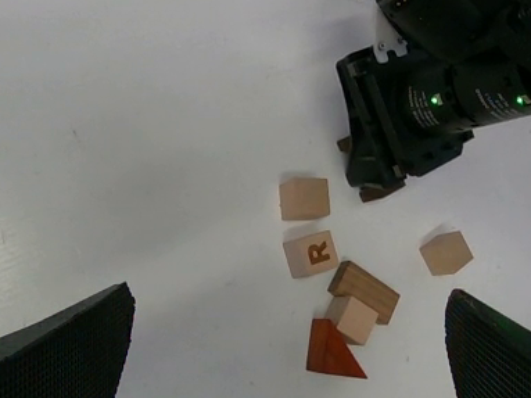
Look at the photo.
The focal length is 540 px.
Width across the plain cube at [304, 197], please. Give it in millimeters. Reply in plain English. Width-wise, the plain cube at [304, 197] comes in at 39 millimeters.
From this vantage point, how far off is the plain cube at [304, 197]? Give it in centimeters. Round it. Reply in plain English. The plain cube at [304, 197] sits 43 centimeters from the camera.
